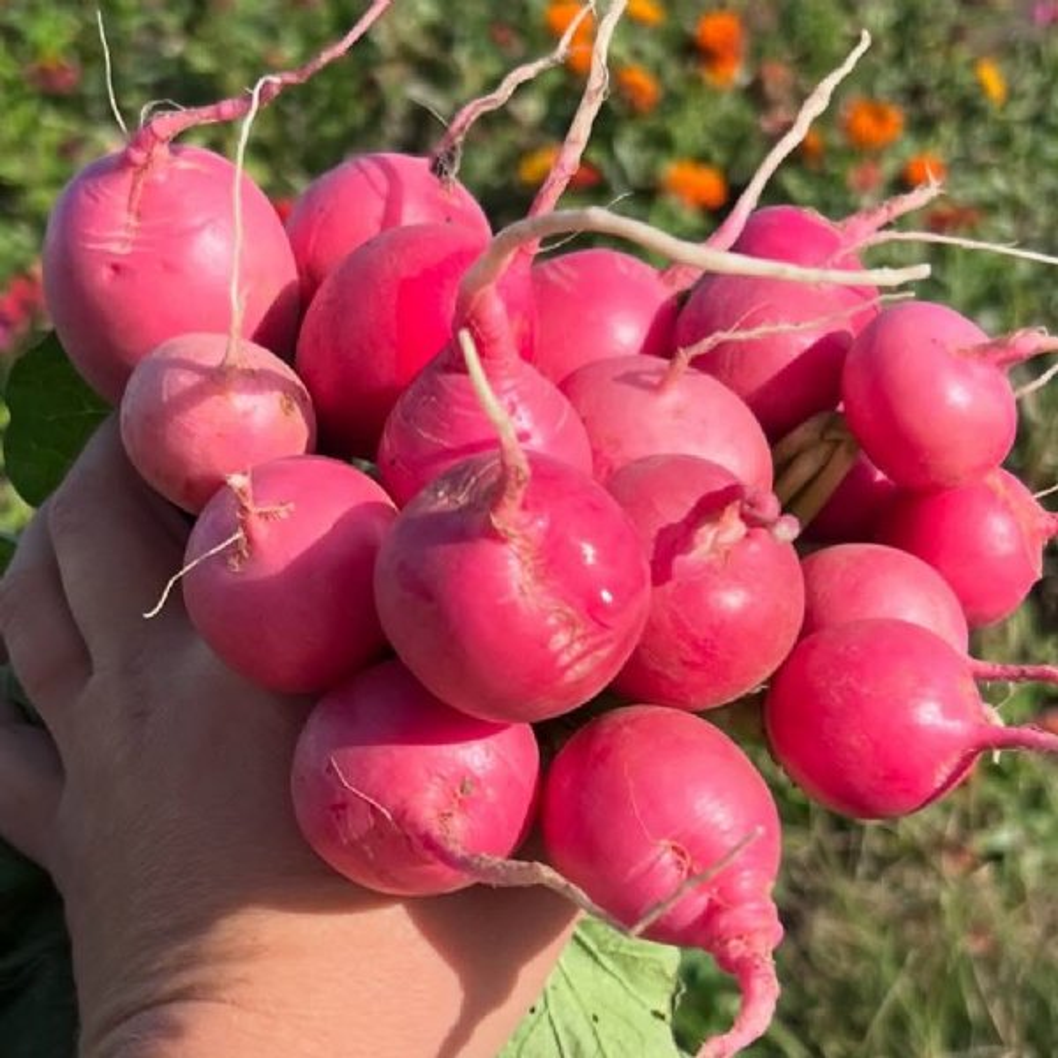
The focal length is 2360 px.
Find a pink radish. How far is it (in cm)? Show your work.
Pixel: (514, 582)
Edges: (464, 335), (542, 716)
Size in the image = √((542 - 464)² + (716 - 335)²) = 389 px
Actual size ≈ 5.6 cm
Depth = focal length × actual size / size in the image = 2360 × 5.6 / 389 = 34.0 cm
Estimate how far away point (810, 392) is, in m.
0.383
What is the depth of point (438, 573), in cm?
33.9
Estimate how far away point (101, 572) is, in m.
0.407
